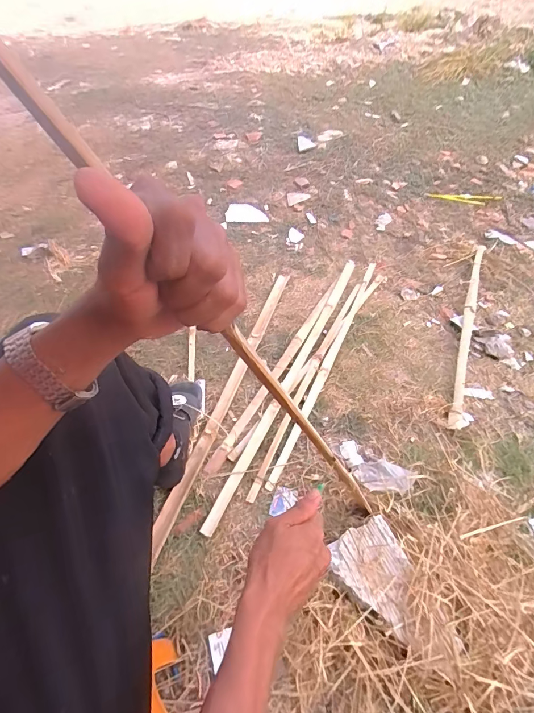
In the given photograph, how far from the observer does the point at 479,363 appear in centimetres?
96.9

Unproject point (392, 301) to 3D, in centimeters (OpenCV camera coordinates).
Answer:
(38.6, -17.0, 112.8)

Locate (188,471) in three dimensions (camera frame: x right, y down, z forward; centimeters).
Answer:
(-15.9, 23.4, 75.0)

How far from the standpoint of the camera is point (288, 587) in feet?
1.11

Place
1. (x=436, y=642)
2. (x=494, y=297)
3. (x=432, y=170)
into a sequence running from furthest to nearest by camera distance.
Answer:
(x=432, y=170) → (x=494, y=297) → (x=436, y=642)

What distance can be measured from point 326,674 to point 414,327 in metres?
0.83

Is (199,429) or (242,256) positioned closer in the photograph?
(199,429)

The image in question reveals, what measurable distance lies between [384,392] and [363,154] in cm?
131.0

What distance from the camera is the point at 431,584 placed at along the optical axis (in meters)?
0.57

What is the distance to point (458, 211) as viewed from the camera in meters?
1.45

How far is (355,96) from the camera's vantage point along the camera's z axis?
2.26m

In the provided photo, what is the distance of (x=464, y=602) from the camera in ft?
1.80

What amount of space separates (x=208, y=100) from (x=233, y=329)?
2.63m

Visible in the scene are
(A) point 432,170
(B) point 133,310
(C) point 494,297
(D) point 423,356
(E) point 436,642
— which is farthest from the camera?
(A) point 432,170

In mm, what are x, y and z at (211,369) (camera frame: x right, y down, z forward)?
(-146, 35, 958)

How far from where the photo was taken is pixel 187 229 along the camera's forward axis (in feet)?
0.53

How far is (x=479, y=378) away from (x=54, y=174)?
2228mm

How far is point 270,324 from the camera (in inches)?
41.65

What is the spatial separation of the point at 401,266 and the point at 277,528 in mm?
1087

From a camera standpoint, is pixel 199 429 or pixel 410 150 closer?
pixel 199 429

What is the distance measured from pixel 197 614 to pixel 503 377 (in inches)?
34.31

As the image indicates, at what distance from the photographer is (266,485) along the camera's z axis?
0.73m

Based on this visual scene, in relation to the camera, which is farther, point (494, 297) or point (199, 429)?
point (494, 297)
